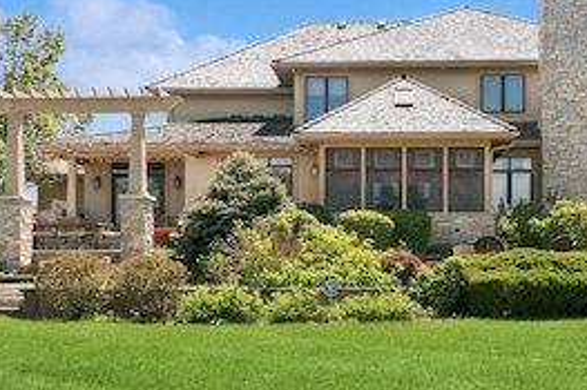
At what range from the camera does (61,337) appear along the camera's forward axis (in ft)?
43.4

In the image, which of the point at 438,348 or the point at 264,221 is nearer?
the point at 438,348

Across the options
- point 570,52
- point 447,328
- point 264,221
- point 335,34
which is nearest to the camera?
point 447,328

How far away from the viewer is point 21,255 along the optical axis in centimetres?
2298

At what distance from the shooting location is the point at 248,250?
18.6m

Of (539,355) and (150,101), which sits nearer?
(539,355)

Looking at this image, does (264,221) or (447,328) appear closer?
(447,328)

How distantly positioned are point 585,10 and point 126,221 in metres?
14.0

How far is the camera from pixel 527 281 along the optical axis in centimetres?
1623

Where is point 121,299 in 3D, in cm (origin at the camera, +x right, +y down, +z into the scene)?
(-282, 173, 1681)

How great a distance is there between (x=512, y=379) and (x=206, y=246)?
511 inches

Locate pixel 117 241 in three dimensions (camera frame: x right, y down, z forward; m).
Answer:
(-4.33, 1.16, 25.20)

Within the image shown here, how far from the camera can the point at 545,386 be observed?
31.1 feet

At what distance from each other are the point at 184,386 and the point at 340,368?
1765mm

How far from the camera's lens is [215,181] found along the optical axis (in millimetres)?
22766

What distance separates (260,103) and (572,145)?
10134 millimetres

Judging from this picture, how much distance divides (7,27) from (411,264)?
2637 centimetres

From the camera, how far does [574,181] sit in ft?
89.5

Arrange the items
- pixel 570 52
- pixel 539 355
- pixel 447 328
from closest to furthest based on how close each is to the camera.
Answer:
1. pixel 539 355
2. pixel 447 328
3. pixel 570 52

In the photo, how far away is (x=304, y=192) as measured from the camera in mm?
28577

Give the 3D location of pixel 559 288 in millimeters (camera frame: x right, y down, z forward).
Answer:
(4328, 1526, 16185)

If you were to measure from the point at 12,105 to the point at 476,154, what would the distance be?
11.8m

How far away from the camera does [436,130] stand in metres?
26.2
